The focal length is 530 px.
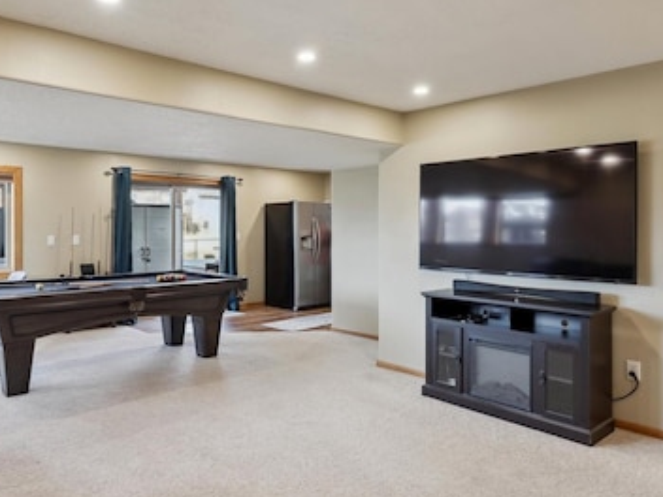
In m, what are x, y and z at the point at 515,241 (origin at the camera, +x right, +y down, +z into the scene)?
(1.35, -0.06, 4.14)

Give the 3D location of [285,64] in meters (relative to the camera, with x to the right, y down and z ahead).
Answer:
(-0.33, -1.24, 3.50)

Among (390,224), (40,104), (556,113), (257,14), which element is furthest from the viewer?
(390,224)

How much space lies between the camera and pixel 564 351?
3.61 metres

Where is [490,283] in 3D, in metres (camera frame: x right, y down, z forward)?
(1.25, 0.27, 4.41)

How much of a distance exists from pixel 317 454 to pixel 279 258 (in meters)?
5.52

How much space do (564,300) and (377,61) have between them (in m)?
2.14

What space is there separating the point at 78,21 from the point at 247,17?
3.03 ft

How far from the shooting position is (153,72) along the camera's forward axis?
10.6ft

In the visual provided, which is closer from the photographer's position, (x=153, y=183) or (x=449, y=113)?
(x=449, y=113)

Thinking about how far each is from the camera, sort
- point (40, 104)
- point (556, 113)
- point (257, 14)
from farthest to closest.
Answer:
point (556, 113)
point (40, 104)
point (257, 14)

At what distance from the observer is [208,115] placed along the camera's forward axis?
366 cm

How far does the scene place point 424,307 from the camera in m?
4.72

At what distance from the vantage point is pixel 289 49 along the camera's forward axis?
3206 mm

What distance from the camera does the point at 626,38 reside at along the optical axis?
3.18m

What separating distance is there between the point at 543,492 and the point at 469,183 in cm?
234

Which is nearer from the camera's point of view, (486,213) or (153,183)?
(486,213)

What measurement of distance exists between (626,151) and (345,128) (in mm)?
2007

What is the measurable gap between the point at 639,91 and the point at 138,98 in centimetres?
329

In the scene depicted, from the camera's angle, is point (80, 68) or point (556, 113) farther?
point (556, 113)

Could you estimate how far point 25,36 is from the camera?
2.68 m

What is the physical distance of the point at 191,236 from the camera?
27.3 feet

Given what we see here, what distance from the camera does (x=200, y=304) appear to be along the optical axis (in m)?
5.05
